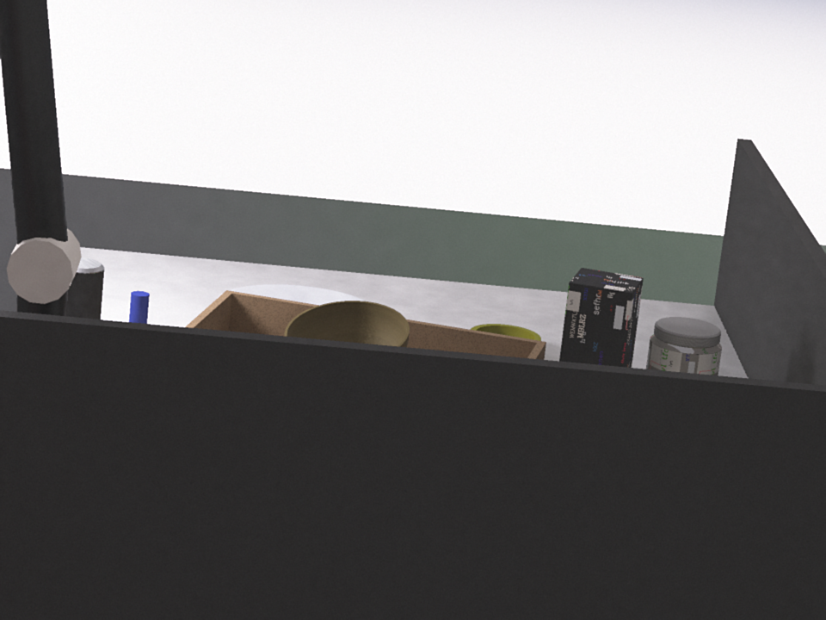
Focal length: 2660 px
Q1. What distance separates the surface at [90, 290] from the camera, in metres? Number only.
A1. 3.09

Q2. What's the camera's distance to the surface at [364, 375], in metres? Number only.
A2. 2.51

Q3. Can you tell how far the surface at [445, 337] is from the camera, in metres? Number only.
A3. 3.21

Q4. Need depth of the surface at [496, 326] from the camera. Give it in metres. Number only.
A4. 3.42

